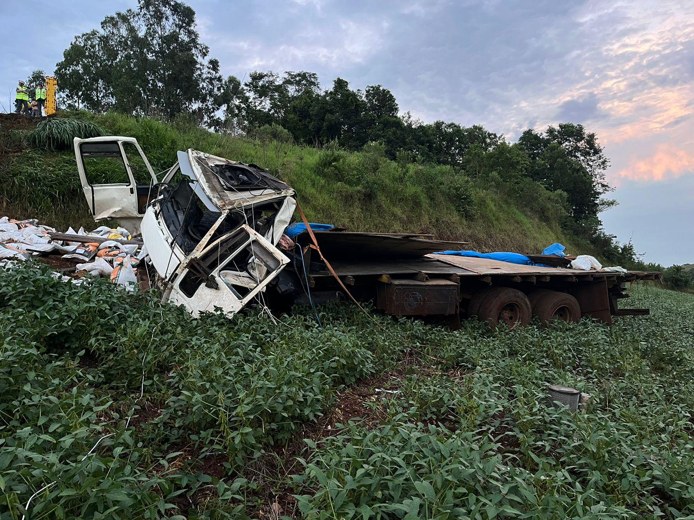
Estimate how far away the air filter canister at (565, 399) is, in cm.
368.8
